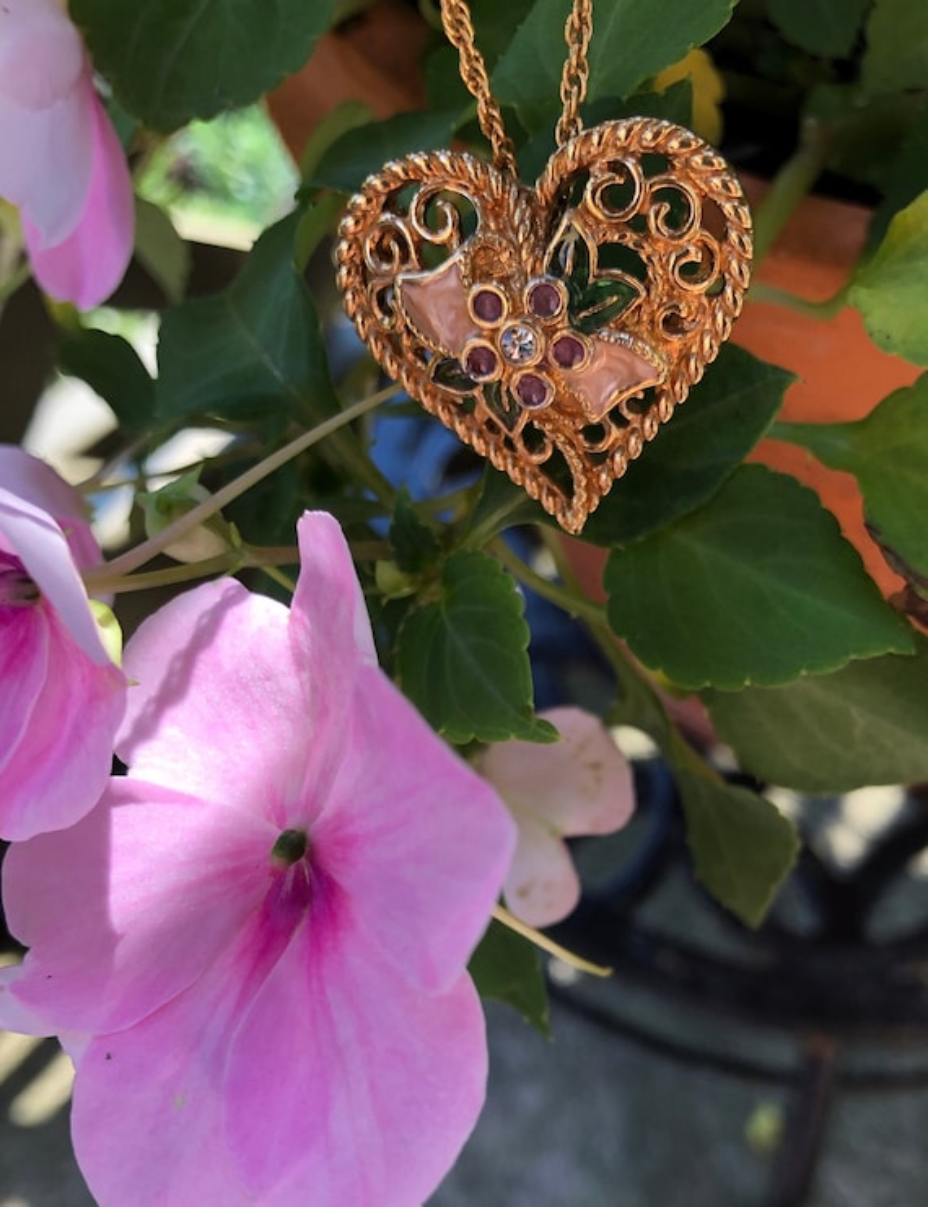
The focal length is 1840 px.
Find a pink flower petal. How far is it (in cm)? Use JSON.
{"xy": [412, 838], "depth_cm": 16.3}
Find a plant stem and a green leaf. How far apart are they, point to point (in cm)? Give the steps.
Plant stem: at (232, 492), depth: about 19.5 cm
Green leaf: at (751, 590), depth: about 21.2 cm
Difference in the image plane: about 5.9 cm
Depth difference = 21.2 - 19.5 = 1.7 cm
Straight-line distance = sqrt(difference in the image plane^2 + depth difference^2) = sqrt(5.9^2 + 1.7^2) = 6.1 cm
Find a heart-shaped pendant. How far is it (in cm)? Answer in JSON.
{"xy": [551, 297], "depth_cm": 19.2}
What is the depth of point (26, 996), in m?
0.183
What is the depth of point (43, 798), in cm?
17.4
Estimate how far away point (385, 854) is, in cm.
16.9
